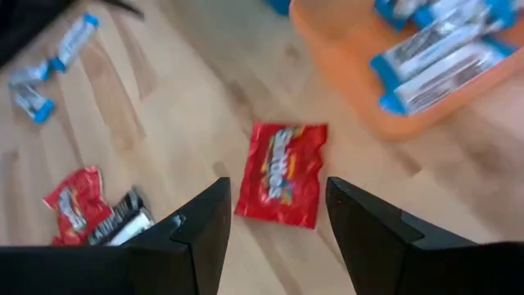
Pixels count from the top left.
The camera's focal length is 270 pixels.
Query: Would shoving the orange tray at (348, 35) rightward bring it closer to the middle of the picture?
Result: no
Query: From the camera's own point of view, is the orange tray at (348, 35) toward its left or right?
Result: right
